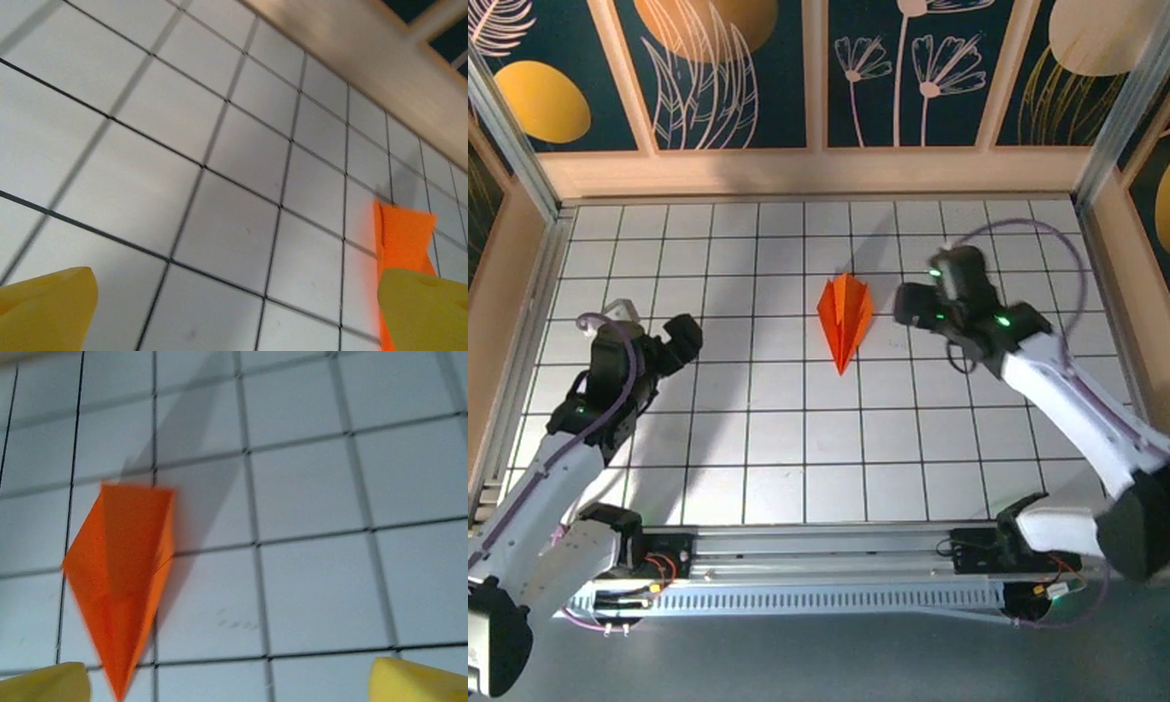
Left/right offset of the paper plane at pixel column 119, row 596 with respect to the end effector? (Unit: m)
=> 0.090 metres left
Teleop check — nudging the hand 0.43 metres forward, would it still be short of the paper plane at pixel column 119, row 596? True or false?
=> false
